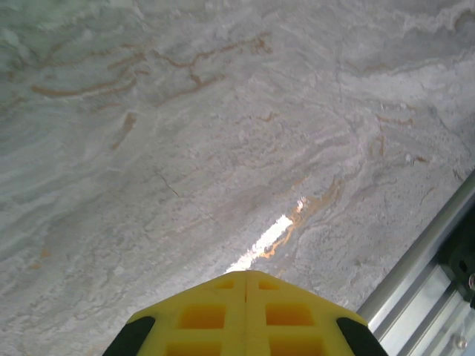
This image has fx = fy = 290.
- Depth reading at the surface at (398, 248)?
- 22.2 cm from the camera.
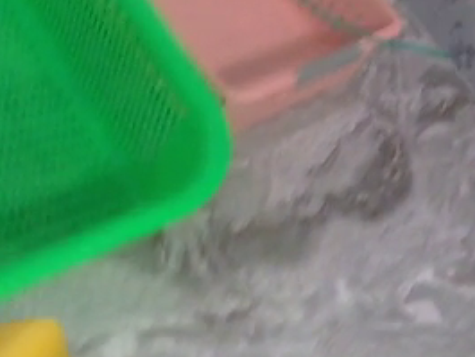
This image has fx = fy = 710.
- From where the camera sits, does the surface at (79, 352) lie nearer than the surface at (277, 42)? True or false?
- true
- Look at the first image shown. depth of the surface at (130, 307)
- I'd say 16.4 cm.
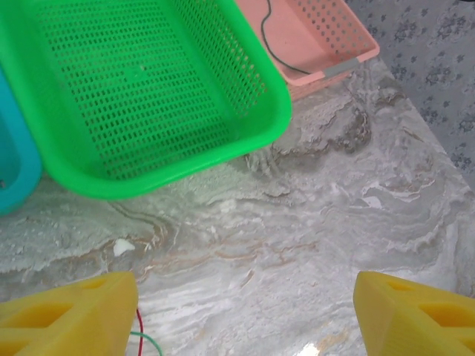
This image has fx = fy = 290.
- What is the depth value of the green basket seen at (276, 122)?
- I'd estimate 32.6 cm.
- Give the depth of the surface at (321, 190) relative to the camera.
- 42.9 cm from the camera.
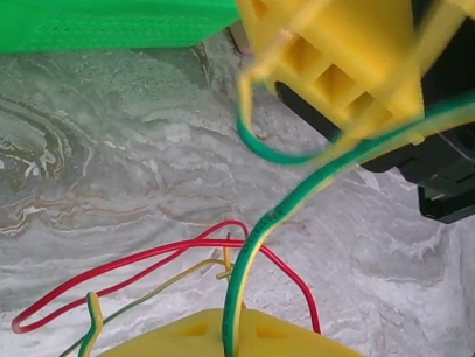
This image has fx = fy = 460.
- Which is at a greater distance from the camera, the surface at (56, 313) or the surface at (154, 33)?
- The farther one is the surface at (154, 33).
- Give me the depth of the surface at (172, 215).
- Estimated at 29.1 cm.
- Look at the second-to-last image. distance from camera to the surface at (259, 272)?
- About 35.6 cm from the camera.
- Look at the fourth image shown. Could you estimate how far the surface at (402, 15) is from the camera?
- 11.9 cm from the camera.
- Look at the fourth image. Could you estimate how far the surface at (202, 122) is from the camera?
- Close to 34.1 cm.
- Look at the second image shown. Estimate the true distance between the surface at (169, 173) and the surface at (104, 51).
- Roughly 10.8 cm in a straight line.
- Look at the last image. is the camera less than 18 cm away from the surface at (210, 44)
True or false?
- false
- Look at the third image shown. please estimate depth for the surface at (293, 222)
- I'd say 39.6 cm.
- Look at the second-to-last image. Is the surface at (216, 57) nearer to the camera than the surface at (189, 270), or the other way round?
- The surface at (189, 270) is in front.
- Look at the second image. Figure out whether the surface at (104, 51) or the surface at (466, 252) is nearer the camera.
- That's the surface at (104, 51).
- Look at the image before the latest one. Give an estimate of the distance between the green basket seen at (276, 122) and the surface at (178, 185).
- 14.3 cm
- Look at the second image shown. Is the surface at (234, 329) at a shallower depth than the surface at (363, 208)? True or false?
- true
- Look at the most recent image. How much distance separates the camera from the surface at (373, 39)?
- The surface at (373, 39) sits about 11.0 cm away.
